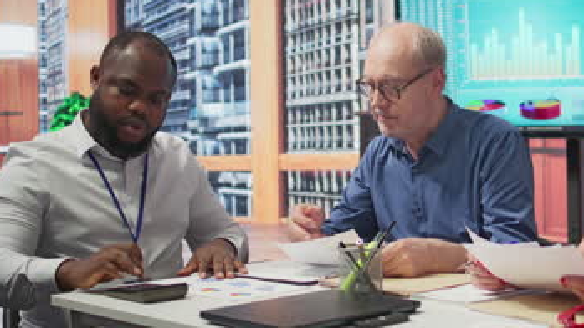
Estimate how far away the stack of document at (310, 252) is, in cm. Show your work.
Edge pixels: (248, 271), (359, 239)
Physical size ≈ 26.8 cm
Size in pixels = √((359 - 248)² + (271 - 239)²) = 116 px
Focal length ≈ 900 px
Depth = focal length · physical size / size in pixels = 900 · 26.8 / 116 = 207.9 cm
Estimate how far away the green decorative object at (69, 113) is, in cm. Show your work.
Edge pixels: (83, 95), (49, 130)
Physical size ≈ 26.6 cm
Size in pixels = √((83 - 49)² + (130 - 95)²) = 49 px
Depth = focal length · physical size / size in pixels = 900 · 26.6 / 49 = 488.6 cm
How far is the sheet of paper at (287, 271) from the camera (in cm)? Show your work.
Edge pixels: (246, 265), (337, 275)
Physical size ≈ 21.3 cm
Size in pixels = √((337 - 246)² + (275 - 265)²) = 92 px
Depth = focal length · physical size / size in pixels = 900 · 21.3 / 92 = 208.4 cm
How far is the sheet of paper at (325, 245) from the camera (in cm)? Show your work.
Edge pixels: (285, 255), (361, 240)
Physical size ≈ 17.7 cm
Size in pixels = √((361 - 285)² + (255 - 240)²) = 77 px
Depth = focal length · physical size / size in pixels = 900 · 17.7 / 77 = 206.9 cm
